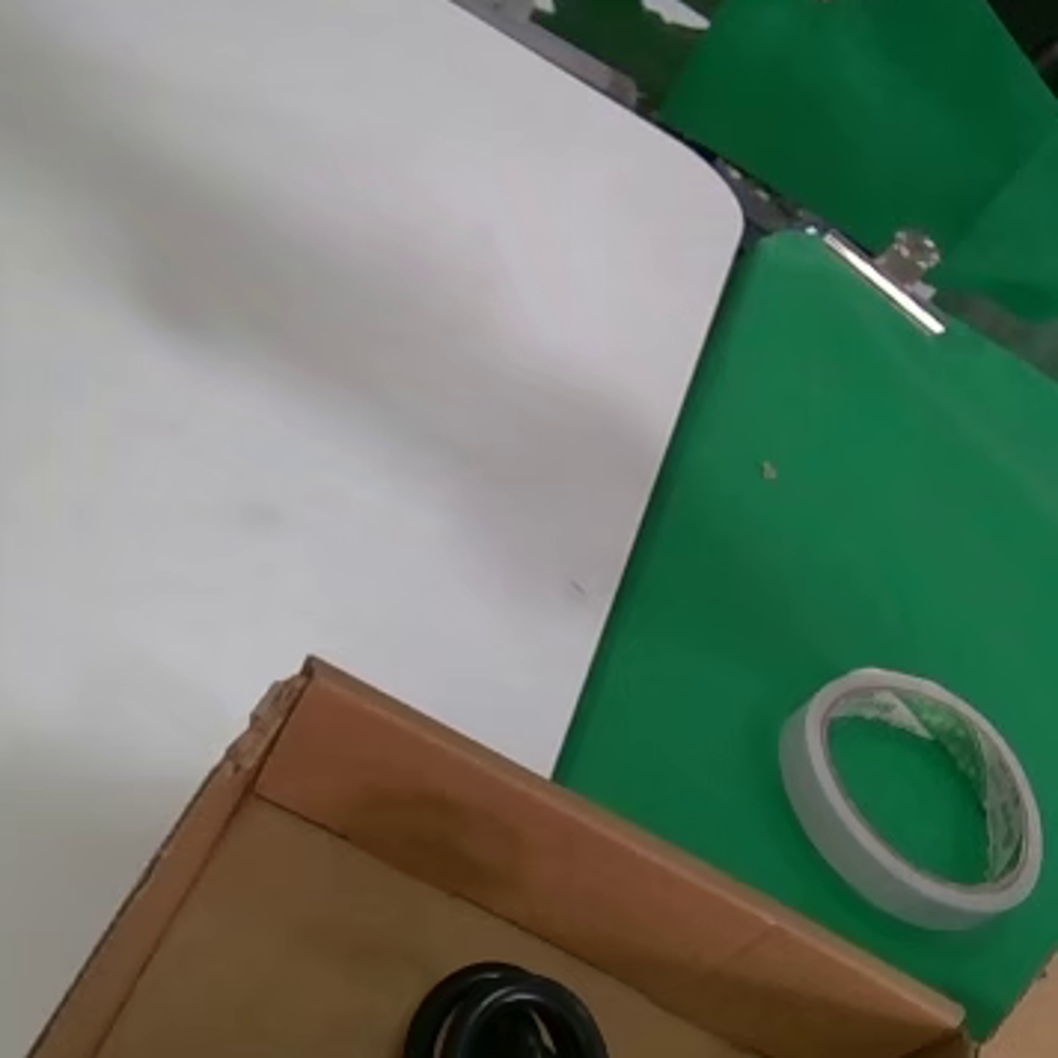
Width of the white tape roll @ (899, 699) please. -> 9.0 cm
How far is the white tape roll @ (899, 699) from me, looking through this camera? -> 40.7 cm
